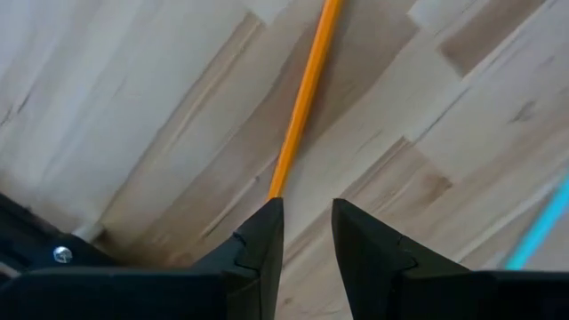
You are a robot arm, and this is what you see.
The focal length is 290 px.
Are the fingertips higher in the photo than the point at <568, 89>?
no
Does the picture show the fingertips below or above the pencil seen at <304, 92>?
below
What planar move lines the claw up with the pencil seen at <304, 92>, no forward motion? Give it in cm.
left: 0.1; up: 3.9
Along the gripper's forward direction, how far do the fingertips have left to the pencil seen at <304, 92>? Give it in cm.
5.3
